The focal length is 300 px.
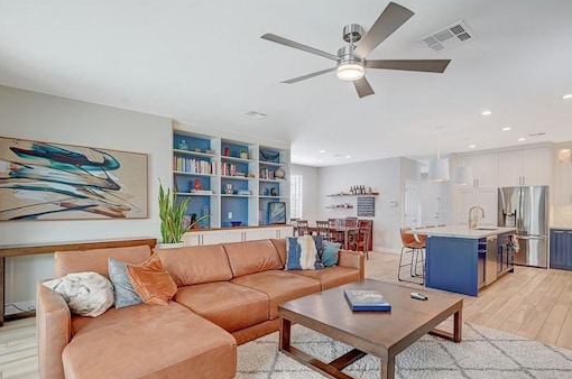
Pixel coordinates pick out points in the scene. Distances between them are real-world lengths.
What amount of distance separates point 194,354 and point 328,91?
119 inches

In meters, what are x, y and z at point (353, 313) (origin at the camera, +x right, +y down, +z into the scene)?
(0.49, 0.90, 2.12)

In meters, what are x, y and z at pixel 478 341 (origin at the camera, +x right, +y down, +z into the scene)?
(1.70, 1.34, 2.52)

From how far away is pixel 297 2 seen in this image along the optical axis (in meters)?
2.09

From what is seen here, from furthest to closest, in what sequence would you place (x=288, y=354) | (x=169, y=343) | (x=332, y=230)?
(x=332, y=230) > (x=288, y=354) > (x=169, y=343)

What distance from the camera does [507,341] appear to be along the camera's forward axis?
252 cm

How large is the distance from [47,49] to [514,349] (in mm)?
4715

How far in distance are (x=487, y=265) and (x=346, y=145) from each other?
355cm

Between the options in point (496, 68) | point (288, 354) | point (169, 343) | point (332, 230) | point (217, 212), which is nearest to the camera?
point (169, 343)

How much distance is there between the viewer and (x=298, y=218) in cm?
974

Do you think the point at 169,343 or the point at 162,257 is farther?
the point at 162,257

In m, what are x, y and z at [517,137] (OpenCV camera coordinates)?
(4.36, -0.97, 5.54)

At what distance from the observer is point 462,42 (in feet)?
7.98

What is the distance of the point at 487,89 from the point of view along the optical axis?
11.0ft

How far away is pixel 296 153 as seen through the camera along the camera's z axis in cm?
773

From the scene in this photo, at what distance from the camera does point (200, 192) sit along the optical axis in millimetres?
5311

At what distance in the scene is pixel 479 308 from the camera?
3409 mm

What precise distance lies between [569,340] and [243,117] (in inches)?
182

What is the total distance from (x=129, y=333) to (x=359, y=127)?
442 centimetres

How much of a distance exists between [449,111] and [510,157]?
137 inches

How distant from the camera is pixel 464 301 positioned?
12.3 ft

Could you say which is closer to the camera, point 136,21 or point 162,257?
point 136,21

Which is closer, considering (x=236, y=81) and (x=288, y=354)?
(x=288, y=354)
